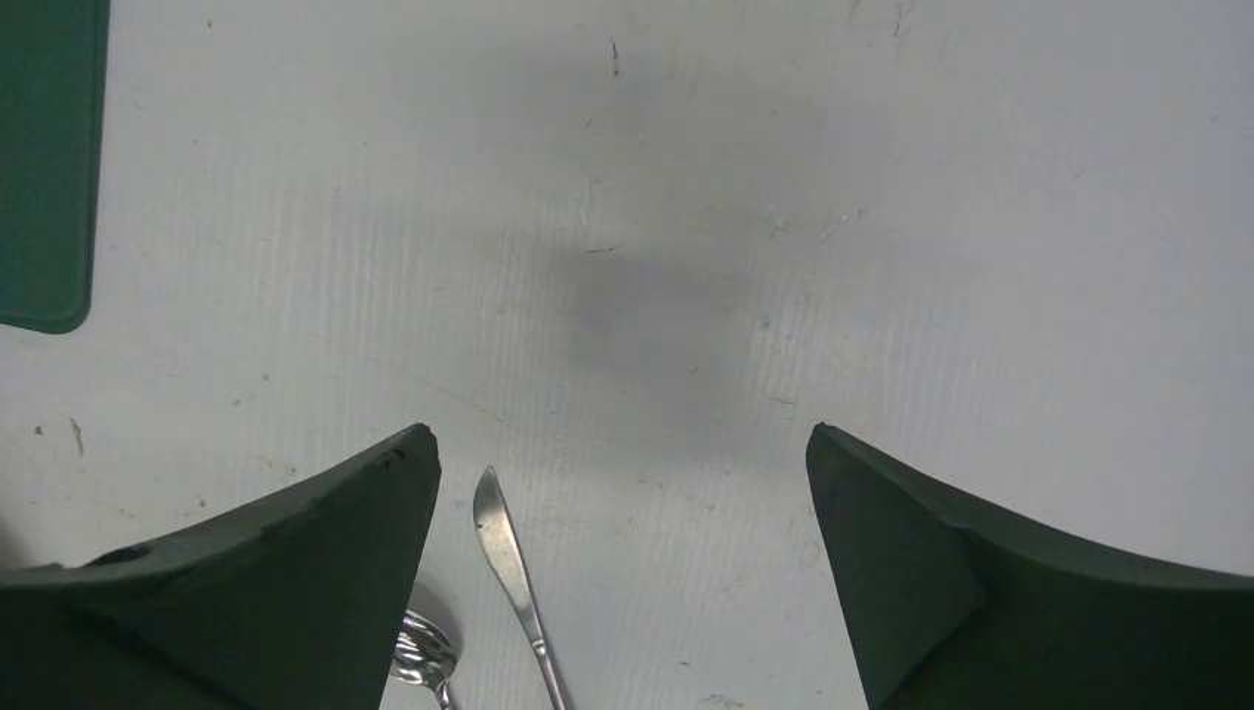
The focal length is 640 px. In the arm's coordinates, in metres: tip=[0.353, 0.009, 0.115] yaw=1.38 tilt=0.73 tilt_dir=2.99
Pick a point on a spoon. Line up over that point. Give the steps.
Spoon: at (425, 657)
Going straight down, the gripper lands at: (625, 361)
Error right in the image ≈ -0.081 m
Error up in the image ≈ -0.122 m
Image right, in the arm's axes = (cos(yaw), sin(yaw)) = (cos(1.38), sin(1.38)) = (0.190, 0.982)
Image up, in the arm's axes = (-sin(yaw), cos(yaw)) = (-0.982, 0.190)
Move = error right * image right + error up * image up = -0.081 * (0.190, 0.982) + (-0.122) * (-0.982, 0.190) = (0.104, -0.103) m
New position = tip + move = (0.353, 0.009) + (0.104, -0.103) = (0.457, -0.094) m
Distance to move = sqrt(0.104^2 + (-0.103)^2) = 0.146 m
Lined up to begin with (within 0.02 m)? 0.146 >= 0.02, so no
